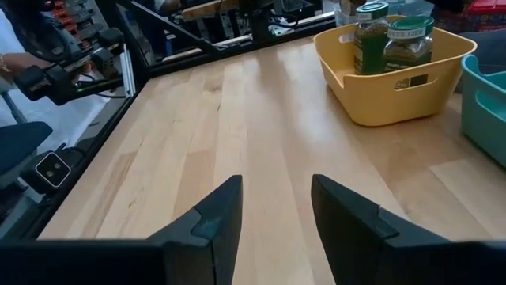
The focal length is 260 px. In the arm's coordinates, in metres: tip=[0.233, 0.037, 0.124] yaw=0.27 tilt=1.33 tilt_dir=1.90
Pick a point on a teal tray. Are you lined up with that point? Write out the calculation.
Teal tray: at (484, 87)
Going straight down, the gripper lands: below the picture
Error right in the picture ≈ 0.190 m
Error up in the picture ≈ 0.136 m
Picture right, in the arm's axes = (cos(yaw), sin(yaw)) = (cos(0.27), sin(0.27)) = (0.964, 0.267)
Picture up, in the arm's axes = (-sin(yaw), cos(yaw)) = (-0.267, 0.964)
Move = error right × picture right + error up × picture up = 0.190 × (0.964, 0.267) + 0.136 × (-0.267, 0.964) = (0.147, 0.182) m
New position = tip + move = (0.233, 0.037) + (0.147, 0.182) = (0.380, 0.219) m
Distance to move = √(0.147² + 0.182²) = 0.234 m
Lined up (within 0.02 m)? 0.234 ≥ 0.02, so no
